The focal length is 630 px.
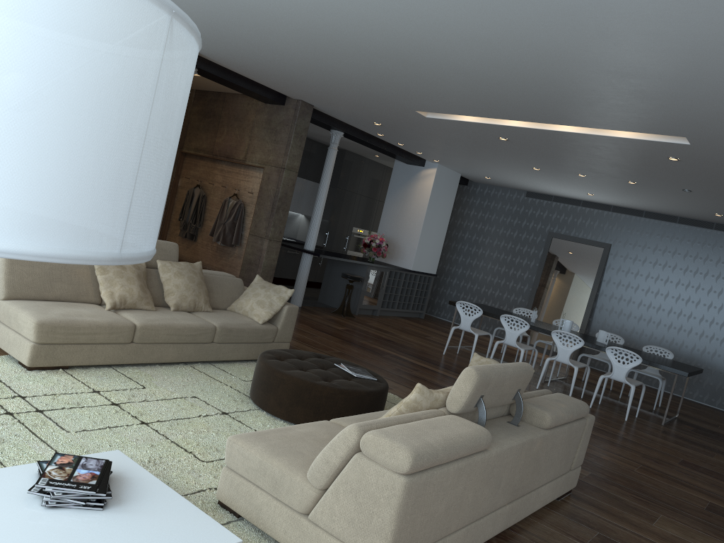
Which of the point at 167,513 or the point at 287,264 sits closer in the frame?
the point at 167,513

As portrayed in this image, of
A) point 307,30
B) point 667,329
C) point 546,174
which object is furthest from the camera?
point 667,329

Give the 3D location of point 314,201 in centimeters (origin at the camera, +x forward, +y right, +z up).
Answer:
(1329, -101, 148)

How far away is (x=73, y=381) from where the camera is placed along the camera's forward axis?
4244mm

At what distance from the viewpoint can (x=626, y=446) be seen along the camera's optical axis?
6.28 metres

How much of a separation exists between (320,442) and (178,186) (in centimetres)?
789

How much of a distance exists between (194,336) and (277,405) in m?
1.19

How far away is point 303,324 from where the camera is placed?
866cm

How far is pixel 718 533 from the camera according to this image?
14.5 ft

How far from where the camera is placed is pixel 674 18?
3411 millimetres

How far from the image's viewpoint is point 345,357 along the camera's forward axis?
722cm

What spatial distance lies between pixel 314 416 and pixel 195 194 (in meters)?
6.33

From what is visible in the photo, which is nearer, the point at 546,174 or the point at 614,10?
the point at 614,10

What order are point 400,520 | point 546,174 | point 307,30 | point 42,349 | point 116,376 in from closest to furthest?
point 400,520, point 42,349, point 116,376, point 307,30, point 546,174

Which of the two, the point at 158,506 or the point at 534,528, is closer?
the point at 158,506

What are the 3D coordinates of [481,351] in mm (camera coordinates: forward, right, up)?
(10266, 1951, -1302)

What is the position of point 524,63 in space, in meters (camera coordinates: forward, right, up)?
(4.78, 1.24, 1.58)

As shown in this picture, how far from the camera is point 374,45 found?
17.3 feet

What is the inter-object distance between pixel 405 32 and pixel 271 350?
268 centimetres

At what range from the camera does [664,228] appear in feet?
36.2

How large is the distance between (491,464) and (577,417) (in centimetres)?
127

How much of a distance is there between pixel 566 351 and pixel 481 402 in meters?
5.16

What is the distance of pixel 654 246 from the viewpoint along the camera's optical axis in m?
11.1
